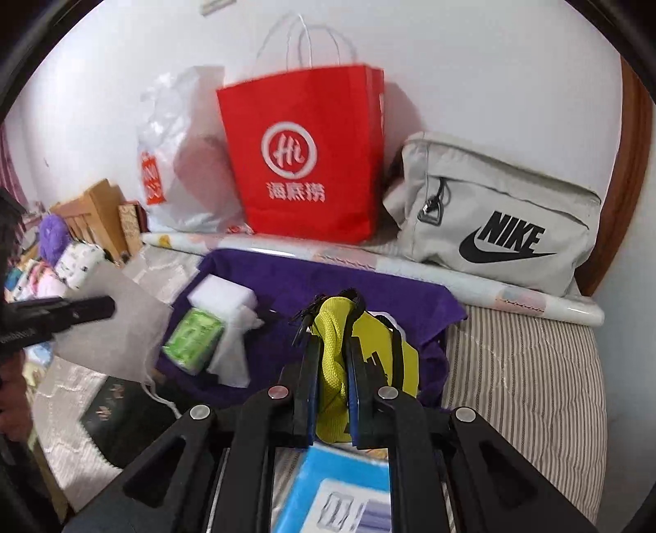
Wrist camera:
The depth of the spot at pixel (309, 70) is 0.233 m.
From the viewpoint of this photo, the spot at pixel (349, 95) is 0.246 m away.
The spot at pixel (178, 103) lies at roughly 0.279 m from the camera.
The range from the camera to the spot at pixel (257, 426) is 0.061 m.
The z-distance from the camera to the spot at pixel (285, 240) is 0.364 m.
The camera's distance to the spot at pixel (405, 112) comes out to 0.332 m.
The spot at pixel (178, 103) and the spot at pixel (405, 112) sit about 0.372 m from each other.
As the crow flies, the spot at pixel (309, 70) to the spot at pixel (257, 426) is 0.346 m.
